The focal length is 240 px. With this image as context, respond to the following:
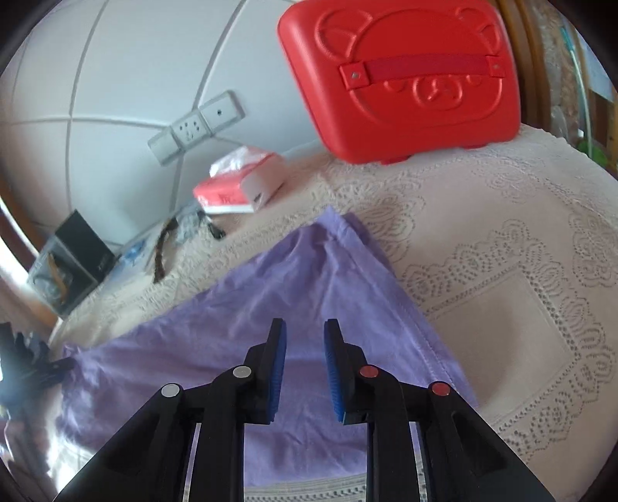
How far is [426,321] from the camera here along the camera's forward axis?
0.434 ft

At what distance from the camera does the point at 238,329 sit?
17.9 cm

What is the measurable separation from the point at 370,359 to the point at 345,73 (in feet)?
0.827

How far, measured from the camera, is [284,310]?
173mm

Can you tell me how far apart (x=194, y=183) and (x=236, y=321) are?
1.756 ft

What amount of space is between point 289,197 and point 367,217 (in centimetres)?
12.0

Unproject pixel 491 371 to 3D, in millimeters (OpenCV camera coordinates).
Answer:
(109, 63, 97)

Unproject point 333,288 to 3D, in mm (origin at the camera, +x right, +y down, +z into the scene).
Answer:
(21, 18, 170)

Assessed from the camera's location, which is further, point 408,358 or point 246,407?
point 408,358

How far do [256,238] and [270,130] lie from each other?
399 mm

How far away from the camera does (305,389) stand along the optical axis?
0.425ft

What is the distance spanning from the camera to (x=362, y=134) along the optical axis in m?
0.233

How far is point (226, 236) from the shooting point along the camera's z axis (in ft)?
0.974

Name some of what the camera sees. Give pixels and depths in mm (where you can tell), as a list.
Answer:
- dark box (70, 263)
- red plastic case (398, 77): 176 mm
- lilac garment (270, 305): 181 mm

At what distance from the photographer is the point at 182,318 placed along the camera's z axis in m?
0.216

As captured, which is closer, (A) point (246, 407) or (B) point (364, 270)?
(A) point (246, 407)

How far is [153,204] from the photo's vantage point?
58.8 cm
